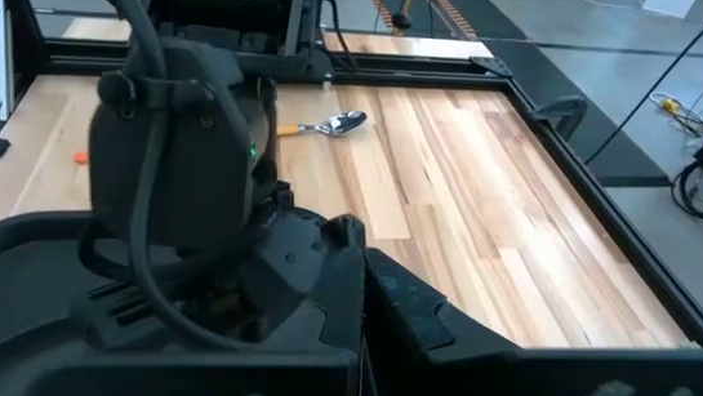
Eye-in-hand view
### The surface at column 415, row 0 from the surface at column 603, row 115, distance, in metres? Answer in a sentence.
Between the surface at column 415, row 0 and the surface at column 603, row 115, the distance is 1.629 metres.

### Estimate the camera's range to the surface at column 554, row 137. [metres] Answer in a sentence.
From the viewpoint of this photo, the surface at column 554, row 137 is 0.624 metres away.

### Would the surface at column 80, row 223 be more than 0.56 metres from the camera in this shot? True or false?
False

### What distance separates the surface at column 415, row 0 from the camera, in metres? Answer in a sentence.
Measured from the camera, the surface at column 415, row 0 is 3.253 metres away.

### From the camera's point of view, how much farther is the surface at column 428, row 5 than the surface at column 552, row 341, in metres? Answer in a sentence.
The surface at column 428, row 5 sits deeper in the scene than the surface at column 552, row 341, by 2.791 metres.

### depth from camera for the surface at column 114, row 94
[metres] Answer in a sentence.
Measured from the camera, the surface at column 114, row 94 is 0.134 metres away.

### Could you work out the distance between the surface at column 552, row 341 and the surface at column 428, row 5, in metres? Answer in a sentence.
From the surface at column 552, row 341 to the surface at column 428, row 5 it is 3.245 metres.

